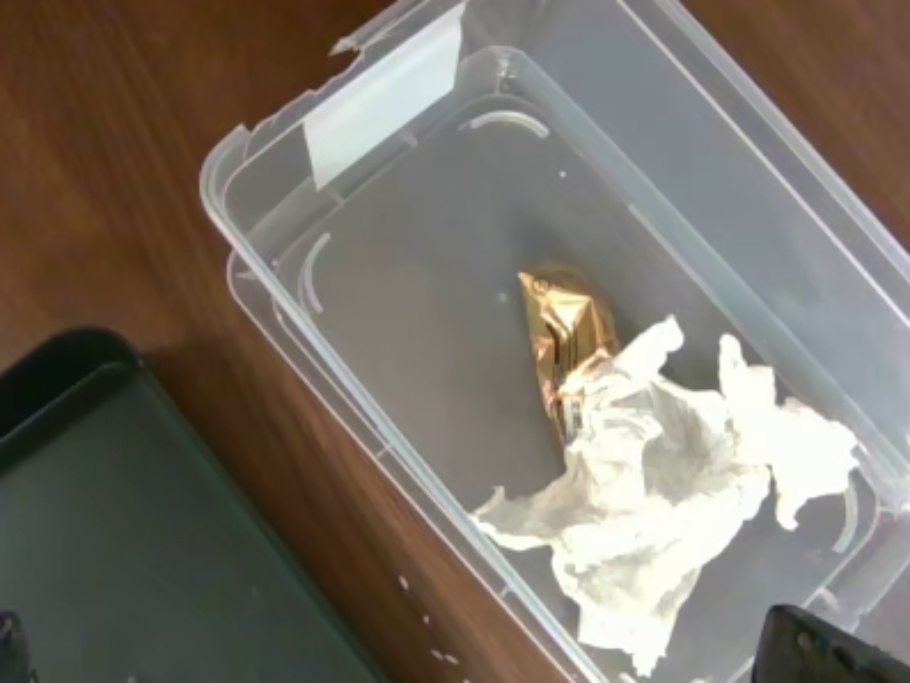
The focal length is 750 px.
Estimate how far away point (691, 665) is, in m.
0.345
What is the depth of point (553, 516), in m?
0.294
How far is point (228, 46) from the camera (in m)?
0.373
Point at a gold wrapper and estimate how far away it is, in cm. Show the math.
Location: (569, 317)
Edge pixels: (536, 358), (617, 342)
Span in pixels = sqrt((617 - 536)^2 + (358 - 342)^2) = 83 px
True span: about 3.8 cm
Depth = focal length * true span / span in pixels = 750 * 3.8 / 83 = 34.3 cm
